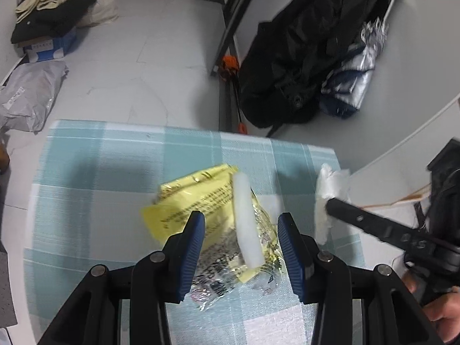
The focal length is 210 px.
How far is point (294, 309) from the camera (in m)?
0.19
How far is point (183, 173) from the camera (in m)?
0.22
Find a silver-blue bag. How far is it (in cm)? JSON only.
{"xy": [354, 80], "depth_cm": 29.7}
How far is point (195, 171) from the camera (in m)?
0.23
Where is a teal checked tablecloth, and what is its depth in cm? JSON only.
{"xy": [106, 174], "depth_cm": 18.3}
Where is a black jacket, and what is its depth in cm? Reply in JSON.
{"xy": [307, 50], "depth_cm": 31.8}
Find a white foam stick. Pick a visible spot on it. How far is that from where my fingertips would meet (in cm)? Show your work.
Where the fingertips would meet: at (238, 220), depth ≈ 13.1 cm
White foam stick: at (245, 220), depth ≈ 19.0 cm
Forward = object depth − fingertip depth = 19.0 − 13.1 = 5.9 cm
Right of the fingertips ≈ 0.6 cm
Down from the fingertips ≈ 1.6 cm
Distance = √(forward² + right² + down²) = √(5.9² + 0.6² + 1.6²) = 6.1 cm
